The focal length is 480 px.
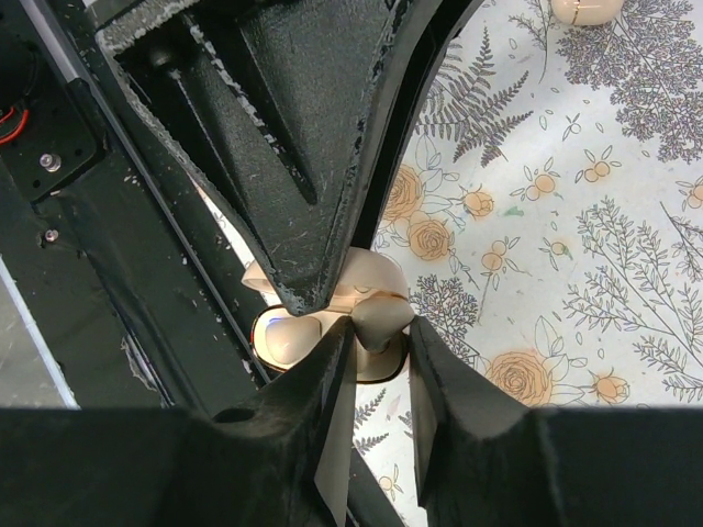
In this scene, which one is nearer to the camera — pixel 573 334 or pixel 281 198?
pixel 281 198

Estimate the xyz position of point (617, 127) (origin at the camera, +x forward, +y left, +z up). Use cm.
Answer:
(29.3, -17.1, 8.7)

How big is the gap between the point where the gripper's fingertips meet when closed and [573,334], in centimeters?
18.8

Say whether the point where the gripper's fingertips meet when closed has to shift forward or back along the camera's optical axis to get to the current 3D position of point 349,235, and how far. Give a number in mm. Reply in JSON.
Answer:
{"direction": "back", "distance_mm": 25}

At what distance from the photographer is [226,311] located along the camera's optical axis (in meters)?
0.34

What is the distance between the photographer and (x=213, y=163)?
0.12 meters

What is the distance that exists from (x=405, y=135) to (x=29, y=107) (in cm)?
36.8

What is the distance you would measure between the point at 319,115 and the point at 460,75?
0.24 meters

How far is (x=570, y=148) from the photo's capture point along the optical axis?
0.30m

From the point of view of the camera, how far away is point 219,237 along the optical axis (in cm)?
34.6

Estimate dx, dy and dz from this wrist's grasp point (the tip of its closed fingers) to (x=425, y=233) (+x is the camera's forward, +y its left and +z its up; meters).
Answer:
(0.162, -0.039, 0.040)

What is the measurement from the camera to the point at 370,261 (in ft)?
0.46

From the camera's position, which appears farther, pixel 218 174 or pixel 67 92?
pixel 67 92

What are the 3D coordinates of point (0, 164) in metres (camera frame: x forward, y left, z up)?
(0.385, 0.271, 0.077)

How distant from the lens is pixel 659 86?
0.954 feet

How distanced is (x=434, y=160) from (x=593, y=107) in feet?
0.36

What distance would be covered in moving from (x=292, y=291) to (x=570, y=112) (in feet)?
0.83

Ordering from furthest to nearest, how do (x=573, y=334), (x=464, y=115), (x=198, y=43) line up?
(x=464, y=115), (x=573, y=334), (x=198, y=43)

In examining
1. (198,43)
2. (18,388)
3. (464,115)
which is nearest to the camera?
(198,43)

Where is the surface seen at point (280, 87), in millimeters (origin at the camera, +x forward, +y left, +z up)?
(111, 16, 41)

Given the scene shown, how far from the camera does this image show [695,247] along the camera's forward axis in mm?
275

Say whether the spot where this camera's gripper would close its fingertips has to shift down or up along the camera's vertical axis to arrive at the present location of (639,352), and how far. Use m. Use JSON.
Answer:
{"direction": "down", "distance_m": 0.034}

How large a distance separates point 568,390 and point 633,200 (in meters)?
0.13

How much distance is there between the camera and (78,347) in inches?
13.75

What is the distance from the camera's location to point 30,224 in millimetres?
372

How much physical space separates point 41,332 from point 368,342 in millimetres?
333
